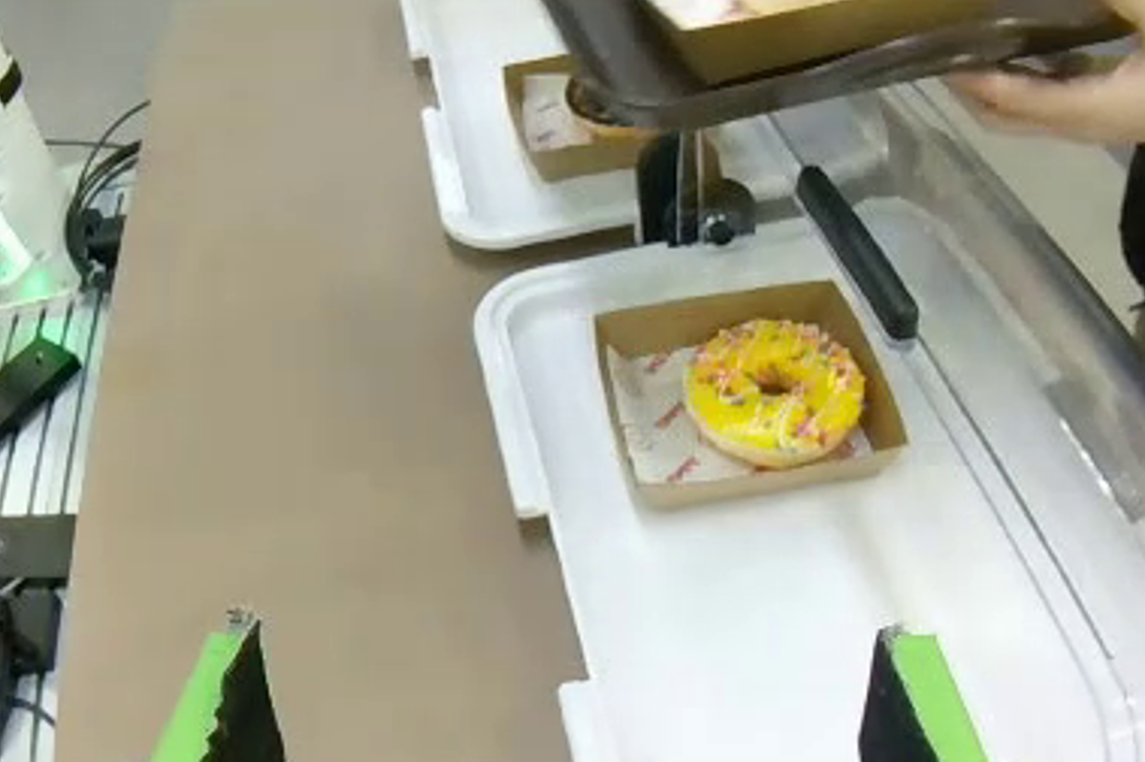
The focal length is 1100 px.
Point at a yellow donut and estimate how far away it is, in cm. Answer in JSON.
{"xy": [771, 388], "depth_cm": 56.8}
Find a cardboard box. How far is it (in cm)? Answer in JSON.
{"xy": [638, 334], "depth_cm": 62.1}
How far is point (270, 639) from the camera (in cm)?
53.1
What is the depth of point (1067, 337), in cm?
37.6
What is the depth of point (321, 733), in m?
0.490
